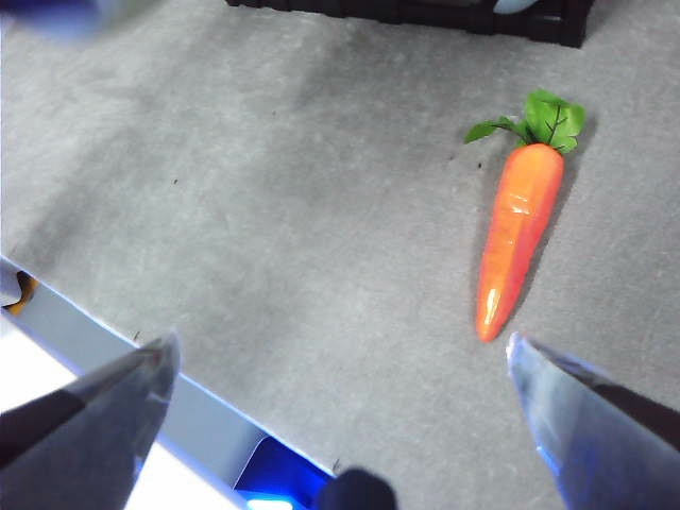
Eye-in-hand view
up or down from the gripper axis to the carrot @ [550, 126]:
up
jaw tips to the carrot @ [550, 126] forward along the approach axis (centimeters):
23.6
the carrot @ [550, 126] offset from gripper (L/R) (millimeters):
144 right
